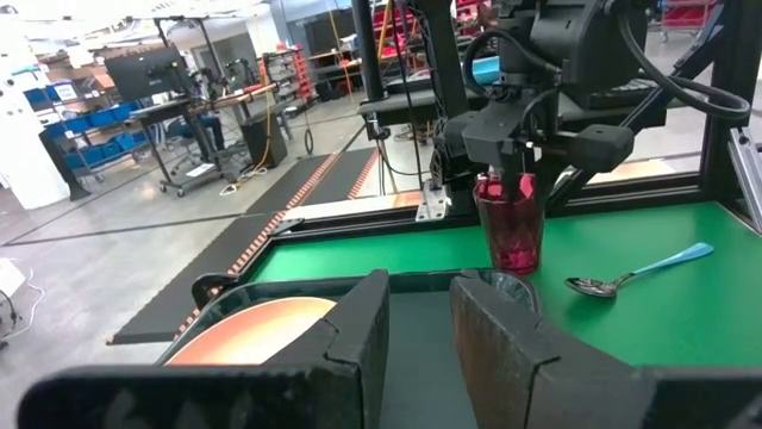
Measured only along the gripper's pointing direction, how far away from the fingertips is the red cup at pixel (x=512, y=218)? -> 12.7in.
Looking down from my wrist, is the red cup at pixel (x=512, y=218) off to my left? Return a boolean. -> False
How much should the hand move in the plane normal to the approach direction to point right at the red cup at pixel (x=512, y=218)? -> Right by 5.4in, down by 3.8in.
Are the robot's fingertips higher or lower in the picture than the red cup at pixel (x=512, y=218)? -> Lower.
